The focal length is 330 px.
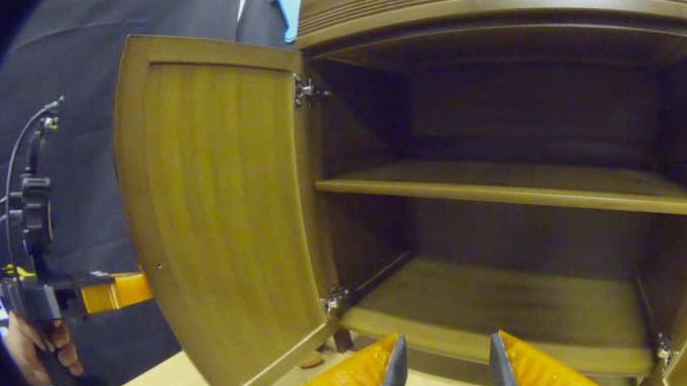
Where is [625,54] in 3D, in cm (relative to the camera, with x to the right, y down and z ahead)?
(39.0, -25.4, 30.3)

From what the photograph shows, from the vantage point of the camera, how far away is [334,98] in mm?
523

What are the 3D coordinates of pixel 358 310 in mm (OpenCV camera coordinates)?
(18, 248, 573)

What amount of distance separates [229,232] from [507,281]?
1.763 ft

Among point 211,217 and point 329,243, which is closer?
point 211,217

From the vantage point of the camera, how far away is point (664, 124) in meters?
0.33

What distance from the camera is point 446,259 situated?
2.426 feet

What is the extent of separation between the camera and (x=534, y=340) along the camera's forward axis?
38.2 centimetres

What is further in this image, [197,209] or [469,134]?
[469,134]

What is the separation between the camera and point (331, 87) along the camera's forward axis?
51.3 cm

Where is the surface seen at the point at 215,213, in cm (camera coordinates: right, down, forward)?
(-16.9, 2.6, 39.8)

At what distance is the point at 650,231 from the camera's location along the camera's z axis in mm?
409

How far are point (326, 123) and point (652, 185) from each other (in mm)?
495

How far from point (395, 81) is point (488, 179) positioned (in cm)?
38.3

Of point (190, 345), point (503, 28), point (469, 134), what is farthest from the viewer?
point (469, 134)

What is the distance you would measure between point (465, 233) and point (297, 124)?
0.47 m

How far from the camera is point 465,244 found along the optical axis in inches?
27.89

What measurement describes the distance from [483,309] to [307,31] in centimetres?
60.1

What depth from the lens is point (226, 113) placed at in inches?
15.51

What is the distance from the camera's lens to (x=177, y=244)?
35.5cm

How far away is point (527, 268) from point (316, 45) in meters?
0.66

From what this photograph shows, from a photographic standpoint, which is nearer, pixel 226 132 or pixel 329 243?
pixel 226 132

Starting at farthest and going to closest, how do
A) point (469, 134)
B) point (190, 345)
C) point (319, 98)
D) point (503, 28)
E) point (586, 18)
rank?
1. point (469, 134)
2. point (319, 98)
3. point (190, 345)
4. point (503, 28)
5. point (586, 18)
